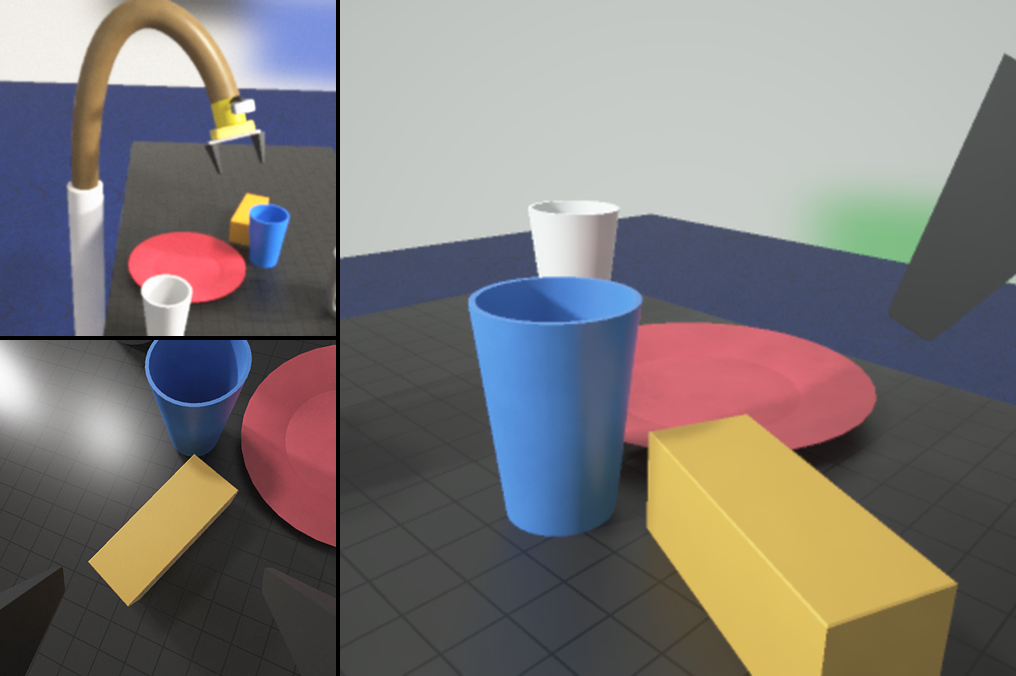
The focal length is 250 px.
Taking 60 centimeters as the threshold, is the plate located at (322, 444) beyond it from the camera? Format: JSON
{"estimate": false}
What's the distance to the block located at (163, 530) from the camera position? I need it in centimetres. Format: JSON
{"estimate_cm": 22.5}
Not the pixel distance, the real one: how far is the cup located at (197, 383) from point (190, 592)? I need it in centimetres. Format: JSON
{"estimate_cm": 21.8}
